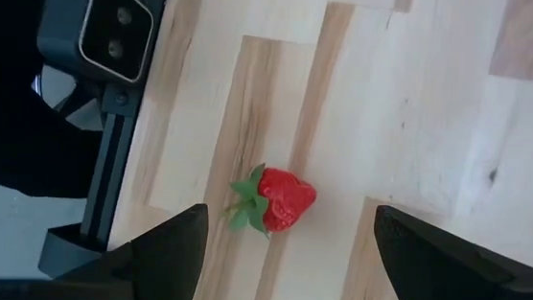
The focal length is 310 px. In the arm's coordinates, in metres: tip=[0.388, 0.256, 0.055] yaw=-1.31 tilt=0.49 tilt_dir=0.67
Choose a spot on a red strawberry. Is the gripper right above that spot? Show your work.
Red strawberry: at (281, 201)
Spot straight below the gripper: (303, 210)
Offset right in the image ≈ -0.009 m
Offset up in the image ≈ 0.005 m
Image right, in the arm's axes = (cos(yaw), sin(yaw)) = (cos(-1.31), sin(-1.31)) = (0.258, -0.966)
Image up, in the arm's axes = (-sin(yaw), cos(yaw)) = (0.966, 0.258)
Move = offset right × image right + offset up × image up = -0.009 × (0.258, -0.966) + 0.005 × (0.966, 0.258) = (0.003, 0.010) m
New position = tip + move = (0.388, 0.256) + (0.003, 0.010) = (0.391, 0.266) m
Distance to move = √(0.003² + 0.010²) = 0.010 m
Lined up (within 0.02 m)? 0.010 < 0.02, so yes
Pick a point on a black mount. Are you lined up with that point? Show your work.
Black mount: at (110, 30)
Spot straight below the gripper: (303, 210)
Offset right in the image ≈ -0.093 m
Offset up in the image ≈ 0.089 m
Image right, in the arm's axes = (cos(yaw), sin(yaw)) = (cos(-1.31), sin(-1.31)) = (0.258, -0.966)
Image up, in the arm's axes = (-sin(yaw), cos(yaw)) = (0.966, 0.258)
Move = offset right × image right + offset up × image up = -0.093 × (0.258, -0.966) + 0.089 × (0.966, 0.258) = (0.062, 0.113) m
New position = tip + move = (0.388, 0.256) + (0.062, 0.113) = (0.450, 0.369) m
Distance to move = √(0.062² + 0.113²) = 0.129 m
Lined up (within 0.02 m)? 0.129 ≥ 0.02, so no
